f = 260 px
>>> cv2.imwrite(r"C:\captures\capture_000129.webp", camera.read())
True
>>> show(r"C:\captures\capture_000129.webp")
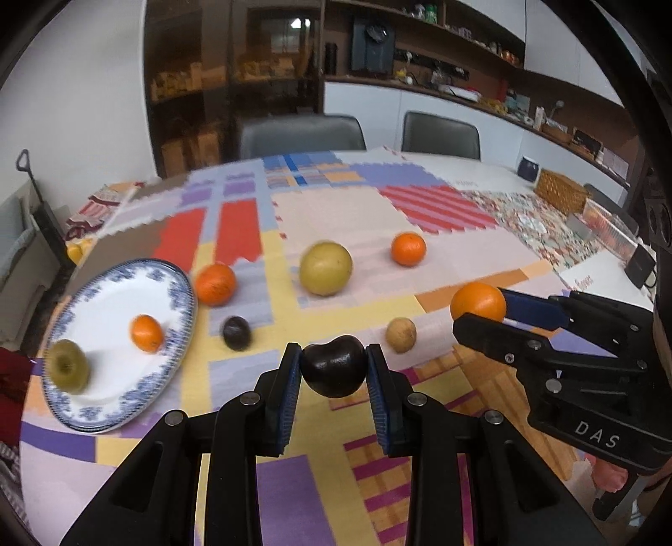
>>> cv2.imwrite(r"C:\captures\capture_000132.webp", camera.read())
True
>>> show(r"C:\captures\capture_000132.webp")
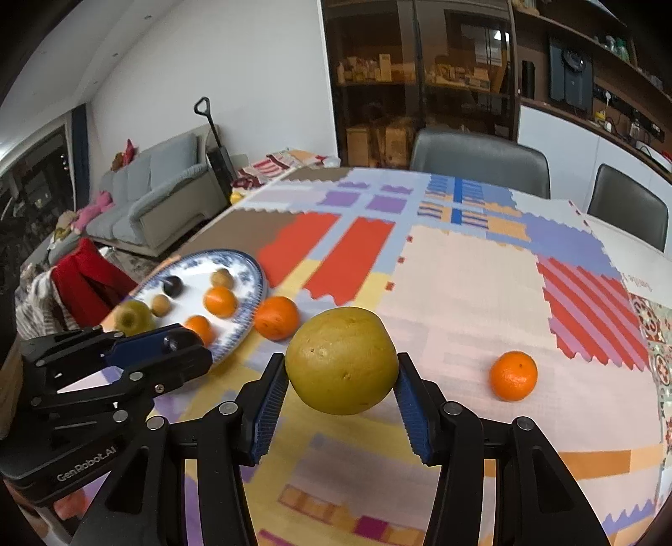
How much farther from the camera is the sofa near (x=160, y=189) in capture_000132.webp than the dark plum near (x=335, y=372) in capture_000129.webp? 1.249 metres.
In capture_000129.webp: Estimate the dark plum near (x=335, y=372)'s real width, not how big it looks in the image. ~0.029 metres.
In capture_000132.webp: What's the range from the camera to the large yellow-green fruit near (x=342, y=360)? ~0.097 metres.
